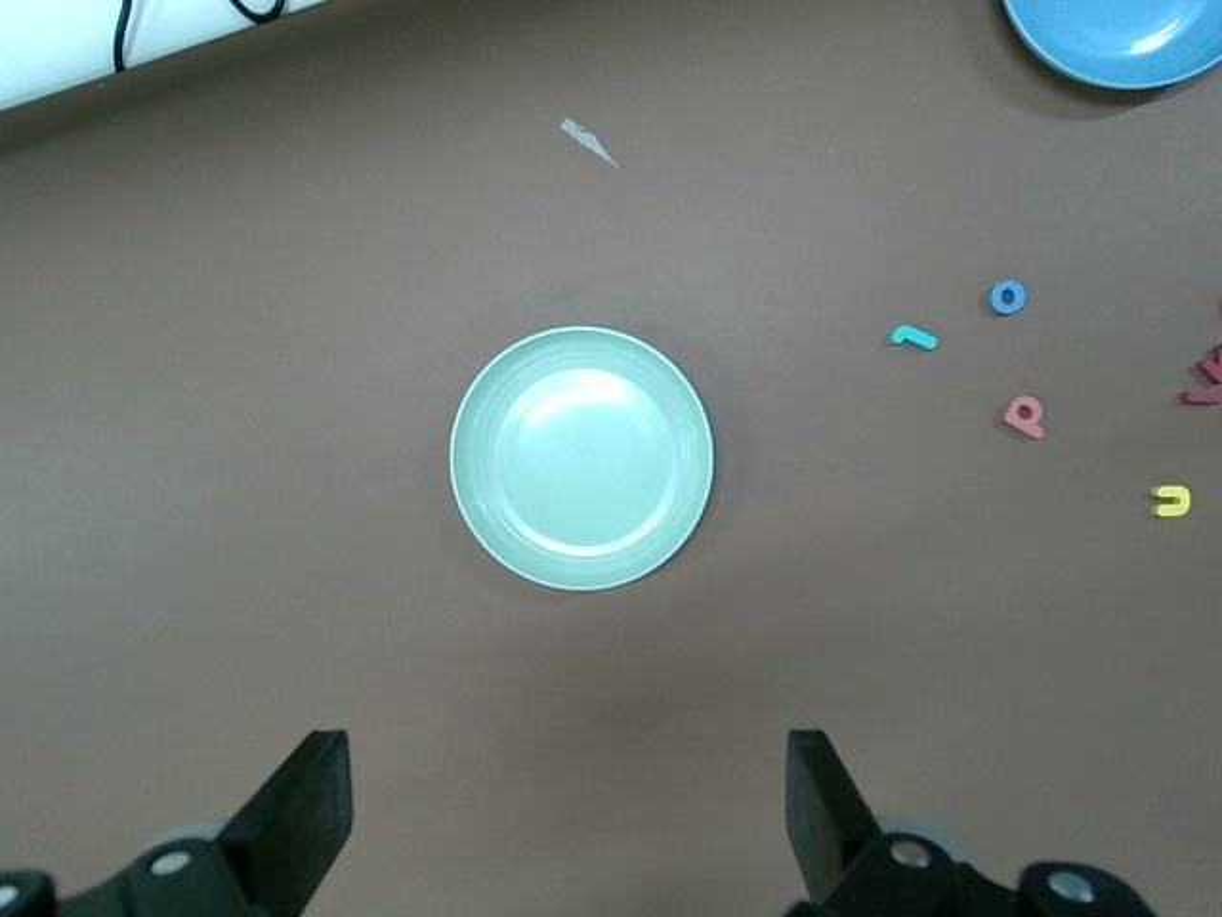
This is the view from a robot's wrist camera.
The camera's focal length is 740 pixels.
**To pick up the green plate, how wide is it across? Tell me briefly.**
That'd be about 19.8cm.

**Estimate the distance from the camera to the green plate. Tell me briefly.**
Maybe 57.0cm.

